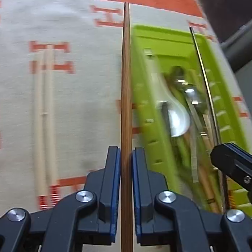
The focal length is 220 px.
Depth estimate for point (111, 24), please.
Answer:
about 27.9 cm
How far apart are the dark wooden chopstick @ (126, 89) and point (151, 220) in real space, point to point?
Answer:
about 9.2 cm
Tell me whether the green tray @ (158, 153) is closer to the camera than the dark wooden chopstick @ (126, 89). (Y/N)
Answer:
N
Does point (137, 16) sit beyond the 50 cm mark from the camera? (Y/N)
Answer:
N
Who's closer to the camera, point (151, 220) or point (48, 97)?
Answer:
point (151, 220)
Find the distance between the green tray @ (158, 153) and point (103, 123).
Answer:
about 6.4 cm
